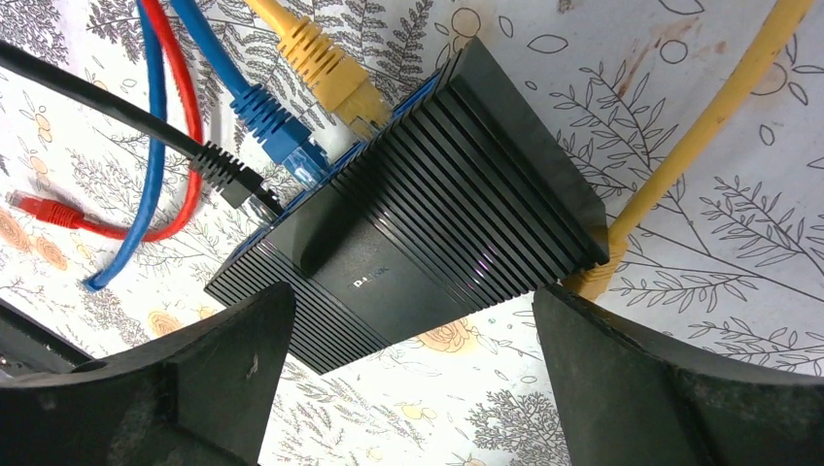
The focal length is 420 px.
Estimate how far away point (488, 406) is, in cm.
20.2
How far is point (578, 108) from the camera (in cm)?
12.3
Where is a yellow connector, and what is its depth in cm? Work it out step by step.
Position in the image: (330, 72)
Edge pixels: (301, 77), (334, 43)
Apparent span = sqrt((334 - 301)^2 + (77 - 43)^2) = 47 px
Actual span: about 1.3 cm
Distance from the camera = focal length * actual span / apparent span = 420 * 1.3 / 47 = 11.6 cm
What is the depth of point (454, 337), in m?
0.188
